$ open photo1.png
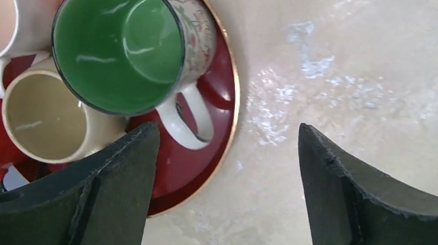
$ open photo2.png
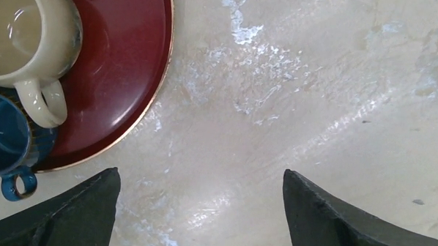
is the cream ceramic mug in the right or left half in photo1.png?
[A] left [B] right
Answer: A
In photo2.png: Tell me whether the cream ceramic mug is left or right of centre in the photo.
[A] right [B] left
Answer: B
